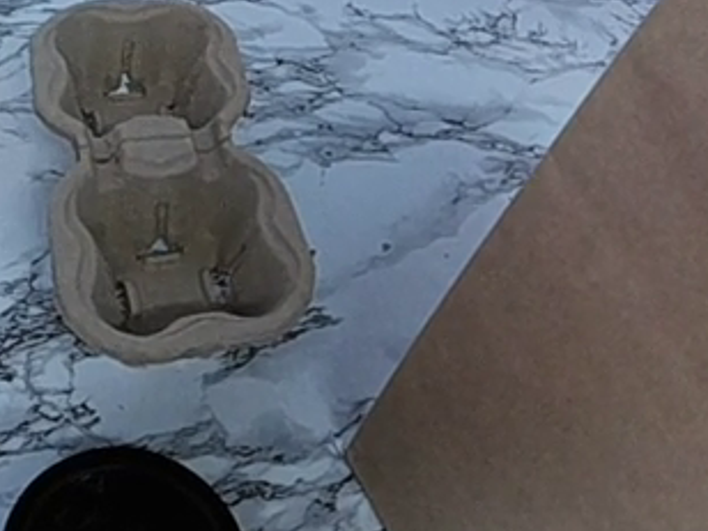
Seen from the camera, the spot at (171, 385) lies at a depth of 0.323 m.
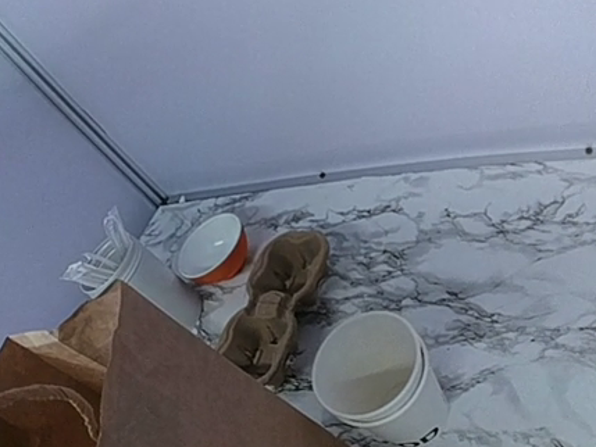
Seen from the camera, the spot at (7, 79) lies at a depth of 0.790 m.
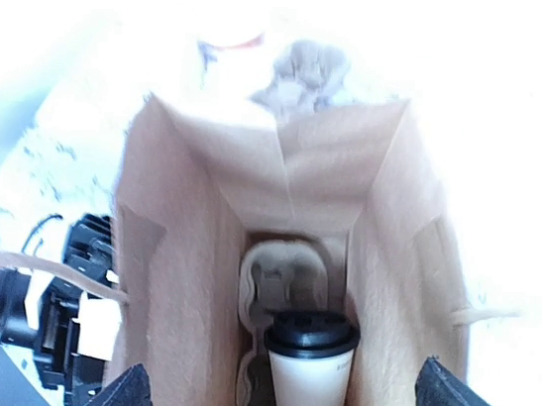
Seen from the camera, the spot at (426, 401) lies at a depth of 0.082 m.
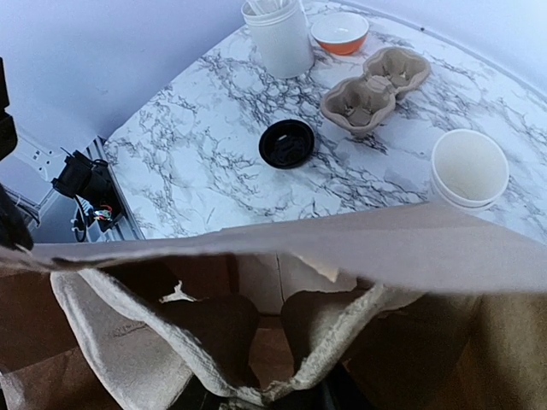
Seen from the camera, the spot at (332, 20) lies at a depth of 0.533 m.
